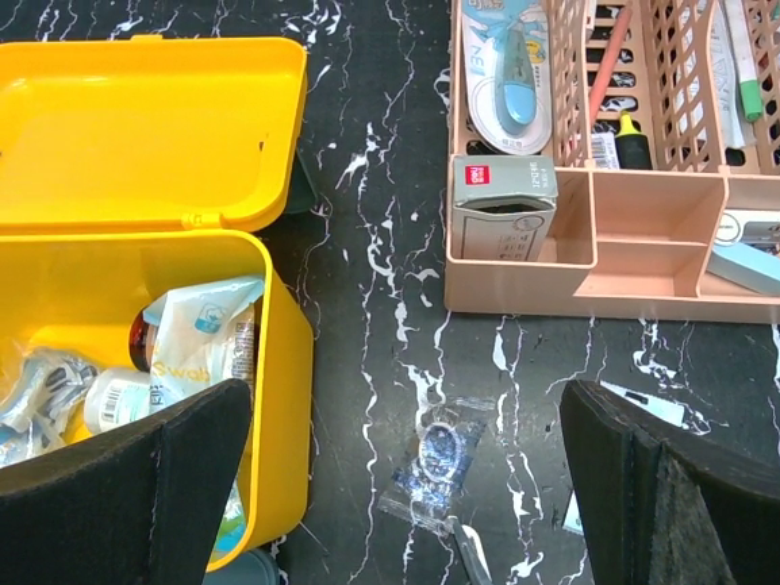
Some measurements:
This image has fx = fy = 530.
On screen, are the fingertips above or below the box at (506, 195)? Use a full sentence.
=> The fingertips appear below the box at (506, 195) in the 2D image.
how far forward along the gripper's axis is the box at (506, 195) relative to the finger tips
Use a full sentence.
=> In the gripper's forward direction, the gap from the tips to the box at (506, 195) measures 144 millimeters.
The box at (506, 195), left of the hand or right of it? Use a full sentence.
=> To center on the box at (506, 195), the arm must translate right.
